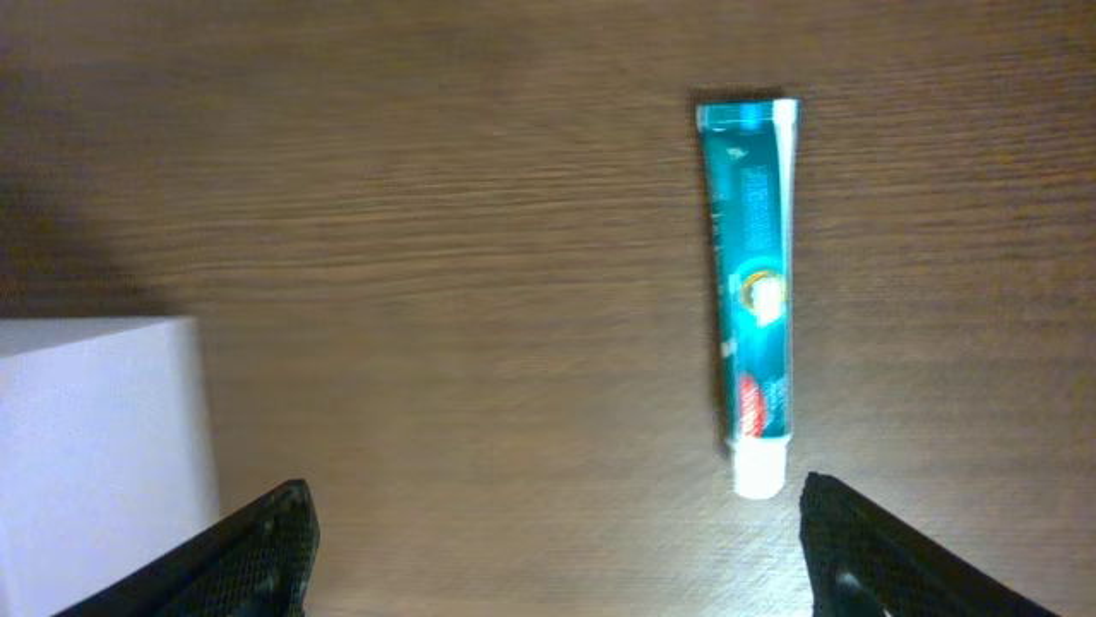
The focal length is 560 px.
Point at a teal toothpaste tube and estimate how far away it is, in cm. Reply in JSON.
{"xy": [747, 129], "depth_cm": 20.1}
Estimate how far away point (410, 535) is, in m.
0.249
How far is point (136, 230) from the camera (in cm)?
24.2
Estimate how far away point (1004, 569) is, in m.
0.224
